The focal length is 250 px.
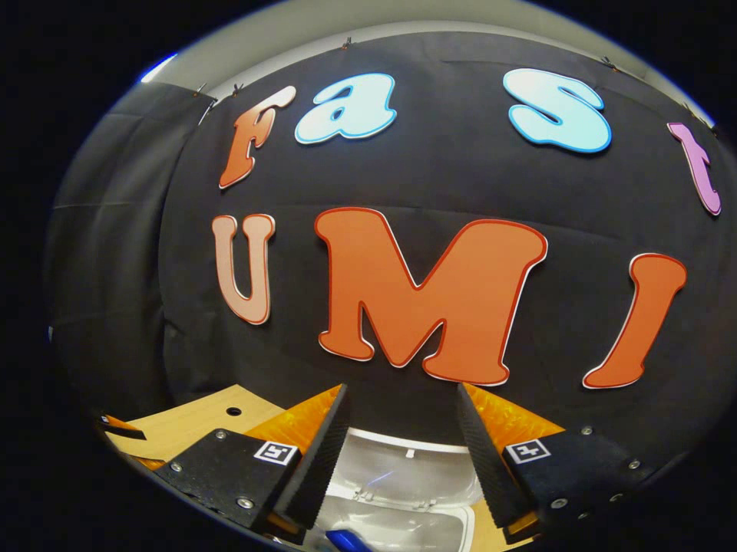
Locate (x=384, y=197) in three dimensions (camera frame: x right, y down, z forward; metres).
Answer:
(0.021, -0.133, 0.350)

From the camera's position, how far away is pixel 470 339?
1.077 feet

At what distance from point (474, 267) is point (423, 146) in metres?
0.218

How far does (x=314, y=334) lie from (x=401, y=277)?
22.8cm

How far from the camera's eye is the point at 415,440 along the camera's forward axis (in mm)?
429

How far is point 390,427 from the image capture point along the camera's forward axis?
17.56 inches

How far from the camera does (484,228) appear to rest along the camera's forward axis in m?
0.293

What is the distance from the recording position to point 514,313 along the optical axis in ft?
0.969

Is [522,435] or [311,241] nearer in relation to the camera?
[522,435]

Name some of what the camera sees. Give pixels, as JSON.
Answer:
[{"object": "lid", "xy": [400, 479]}]

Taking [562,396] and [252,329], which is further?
[252,329]

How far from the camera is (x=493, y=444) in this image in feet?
0.217

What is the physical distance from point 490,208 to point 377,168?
0.183m

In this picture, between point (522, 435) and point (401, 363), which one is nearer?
point (522, 435)

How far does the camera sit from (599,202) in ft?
0.678

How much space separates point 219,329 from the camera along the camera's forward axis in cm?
67.7

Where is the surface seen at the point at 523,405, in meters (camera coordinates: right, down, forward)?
(0.264, 0.261, 0.309)

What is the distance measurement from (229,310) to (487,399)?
0.679m
